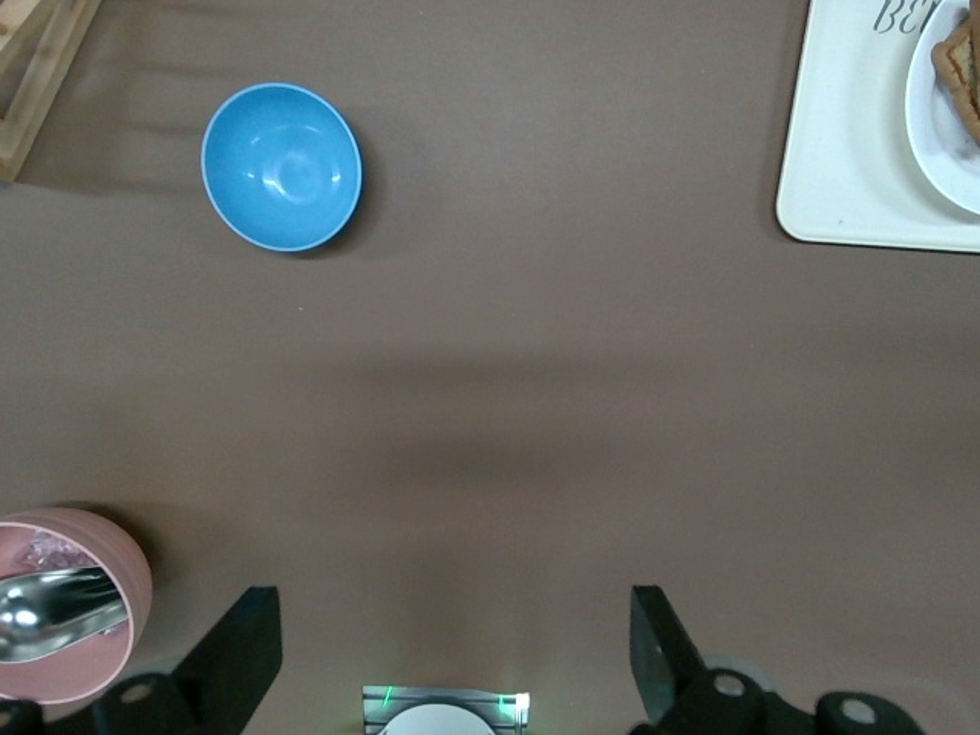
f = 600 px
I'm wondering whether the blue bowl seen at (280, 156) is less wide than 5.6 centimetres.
No.

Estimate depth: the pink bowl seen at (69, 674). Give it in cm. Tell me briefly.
Approximately 59.8 centimetres.

